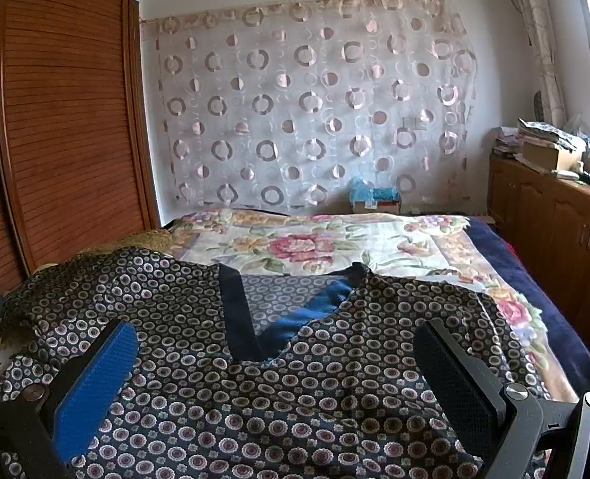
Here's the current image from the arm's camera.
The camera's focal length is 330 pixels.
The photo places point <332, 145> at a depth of 2.06 m.
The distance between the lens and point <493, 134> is 1.87 m.
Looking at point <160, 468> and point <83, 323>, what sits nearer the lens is point <160, 468>.
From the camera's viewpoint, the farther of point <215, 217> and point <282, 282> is point <215, 217>.
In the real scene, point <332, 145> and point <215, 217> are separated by 0.96 m, point to point.
